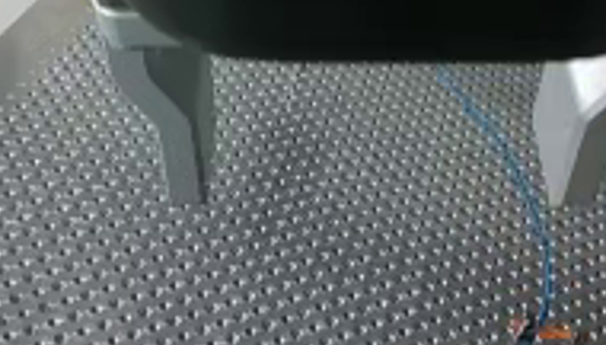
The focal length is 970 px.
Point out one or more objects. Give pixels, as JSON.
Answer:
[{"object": "blue cable", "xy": [531, 206]}]

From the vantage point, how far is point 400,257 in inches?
28.68

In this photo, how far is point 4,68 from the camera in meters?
0.822

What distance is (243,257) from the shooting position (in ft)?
2.292

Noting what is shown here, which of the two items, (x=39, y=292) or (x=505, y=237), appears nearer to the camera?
(x=39, y=292)

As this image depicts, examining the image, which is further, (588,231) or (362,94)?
(362,94)

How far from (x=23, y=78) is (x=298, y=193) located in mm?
256

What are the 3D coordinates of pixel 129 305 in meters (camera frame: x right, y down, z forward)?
(-0.115, 0.088, 0.645)

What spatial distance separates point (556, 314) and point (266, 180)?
243 mm

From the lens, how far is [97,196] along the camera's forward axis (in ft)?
2.363

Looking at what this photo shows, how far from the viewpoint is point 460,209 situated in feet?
2.584

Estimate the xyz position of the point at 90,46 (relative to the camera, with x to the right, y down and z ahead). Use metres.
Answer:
(-0.191, -0.114, 0.871)

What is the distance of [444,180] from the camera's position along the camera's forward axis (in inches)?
32.07

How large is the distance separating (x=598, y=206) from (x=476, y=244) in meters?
0.136

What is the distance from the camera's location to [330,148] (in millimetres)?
820

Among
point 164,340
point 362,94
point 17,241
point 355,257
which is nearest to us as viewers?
point 164,340

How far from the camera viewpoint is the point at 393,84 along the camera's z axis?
3.009ft

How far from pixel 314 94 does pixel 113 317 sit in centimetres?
32.5
